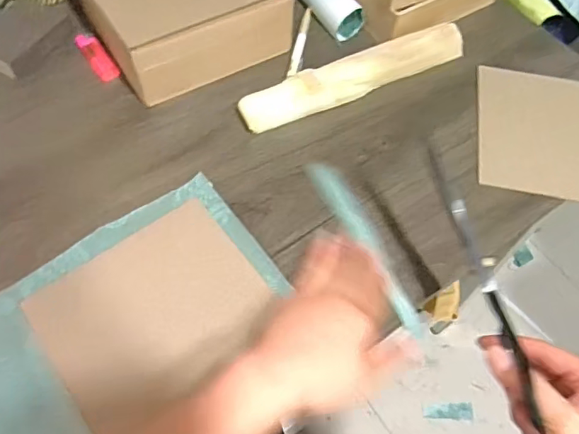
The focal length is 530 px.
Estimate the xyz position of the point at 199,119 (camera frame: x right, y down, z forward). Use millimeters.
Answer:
(-98, -107, 578)

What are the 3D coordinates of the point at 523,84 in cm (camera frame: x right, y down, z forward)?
(27.8, -15.7, 62.2)

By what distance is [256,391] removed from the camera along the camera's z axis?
1.171 feet

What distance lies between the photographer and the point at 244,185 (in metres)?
0.533

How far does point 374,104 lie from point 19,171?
15.06 inches

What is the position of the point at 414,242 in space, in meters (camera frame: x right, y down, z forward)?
(0.121, 0.024, 0.511)

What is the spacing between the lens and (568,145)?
57.7 cm

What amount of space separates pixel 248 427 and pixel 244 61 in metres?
0.408

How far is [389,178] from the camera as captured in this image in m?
0.554

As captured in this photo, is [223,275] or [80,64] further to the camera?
[80,64]

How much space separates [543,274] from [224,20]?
993 mm

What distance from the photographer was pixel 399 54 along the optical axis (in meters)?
0.619

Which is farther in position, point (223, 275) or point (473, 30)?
point (473, 30)

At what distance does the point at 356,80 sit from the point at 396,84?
0.173 ft

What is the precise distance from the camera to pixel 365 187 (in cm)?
54.8

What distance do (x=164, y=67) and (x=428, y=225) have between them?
1.041 ft

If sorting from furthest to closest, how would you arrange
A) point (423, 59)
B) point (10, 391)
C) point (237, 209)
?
point (423, 59)
point (237, 209)
point (10, 391)

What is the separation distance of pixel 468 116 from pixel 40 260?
1.552 feet

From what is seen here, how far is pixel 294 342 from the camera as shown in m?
0.384

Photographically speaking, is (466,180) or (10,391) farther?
(466,180)

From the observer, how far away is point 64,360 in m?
0.432

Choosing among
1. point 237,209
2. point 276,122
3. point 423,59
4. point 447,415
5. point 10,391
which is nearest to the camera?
point 10,391

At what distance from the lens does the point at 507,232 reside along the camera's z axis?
1.781ft
